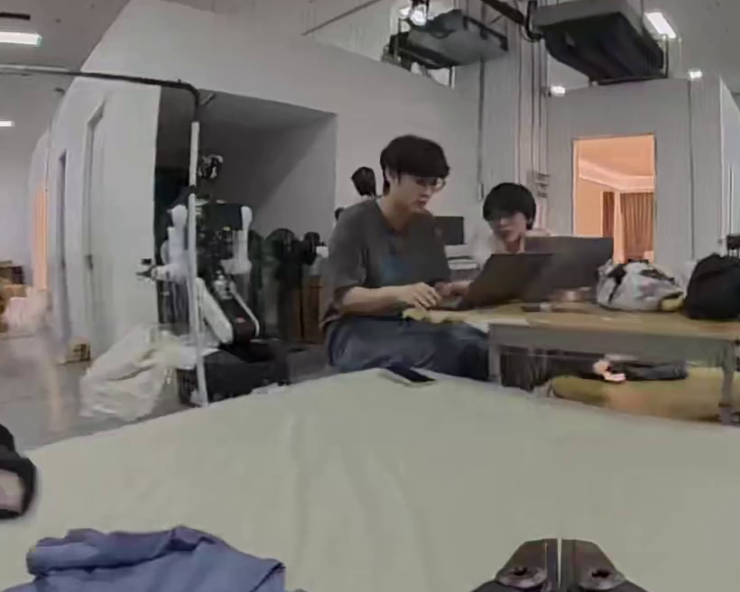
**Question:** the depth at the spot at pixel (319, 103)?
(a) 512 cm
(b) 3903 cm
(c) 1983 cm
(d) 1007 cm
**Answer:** a

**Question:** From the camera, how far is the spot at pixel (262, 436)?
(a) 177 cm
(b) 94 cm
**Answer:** b

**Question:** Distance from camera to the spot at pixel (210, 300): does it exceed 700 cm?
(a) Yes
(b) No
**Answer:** b

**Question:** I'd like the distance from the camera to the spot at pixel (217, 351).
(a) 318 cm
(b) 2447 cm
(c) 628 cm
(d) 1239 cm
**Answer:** a

